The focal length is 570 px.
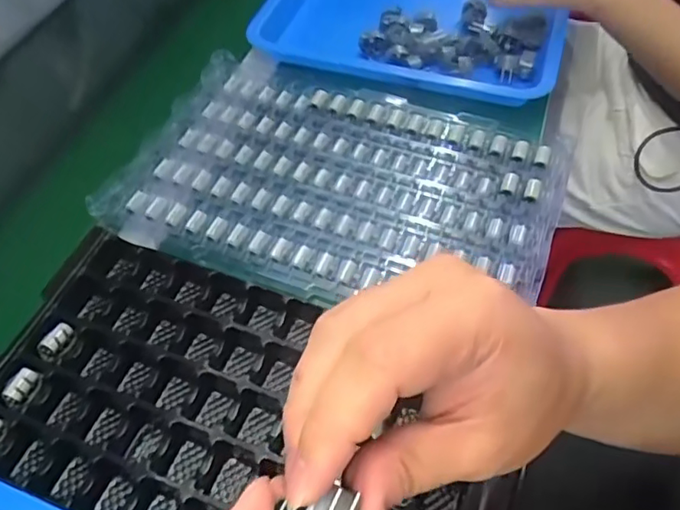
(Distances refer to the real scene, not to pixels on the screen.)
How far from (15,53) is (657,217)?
1.563 metres

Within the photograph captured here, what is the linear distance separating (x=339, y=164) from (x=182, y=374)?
22.9cm

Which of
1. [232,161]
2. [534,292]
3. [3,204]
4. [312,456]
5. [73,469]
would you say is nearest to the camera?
[312,456]

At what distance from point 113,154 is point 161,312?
1536 mm

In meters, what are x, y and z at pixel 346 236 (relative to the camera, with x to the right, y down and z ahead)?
(0.005, -0.015, 0.472)

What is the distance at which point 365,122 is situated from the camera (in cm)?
53.9

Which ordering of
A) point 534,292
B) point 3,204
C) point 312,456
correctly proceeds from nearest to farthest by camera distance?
point 312,456 → point 534,292 → point 3,204

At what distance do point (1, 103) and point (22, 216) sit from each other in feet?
1.196

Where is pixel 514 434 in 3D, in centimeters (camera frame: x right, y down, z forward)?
(6.0, 6.2, 19.9)

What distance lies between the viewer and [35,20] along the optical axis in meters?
1.464

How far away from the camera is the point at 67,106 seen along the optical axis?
1.675 m

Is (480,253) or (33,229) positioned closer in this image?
(480,253)

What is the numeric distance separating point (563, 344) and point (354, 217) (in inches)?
10.77

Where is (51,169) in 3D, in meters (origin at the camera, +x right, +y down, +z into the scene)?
(-0.889, -0.263, 1.769)

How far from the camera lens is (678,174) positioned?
2.317 ft

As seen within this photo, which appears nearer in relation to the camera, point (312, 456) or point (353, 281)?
point (312, 456)

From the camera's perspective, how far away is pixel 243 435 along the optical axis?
400mm

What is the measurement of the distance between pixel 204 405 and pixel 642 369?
0.922 feet

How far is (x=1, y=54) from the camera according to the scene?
153.7 cm

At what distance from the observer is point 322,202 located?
49.5 centimetres

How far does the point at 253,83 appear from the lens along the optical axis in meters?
0.589

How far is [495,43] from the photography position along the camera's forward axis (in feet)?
2.036

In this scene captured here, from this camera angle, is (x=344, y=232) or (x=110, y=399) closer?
(x=110, y=399)
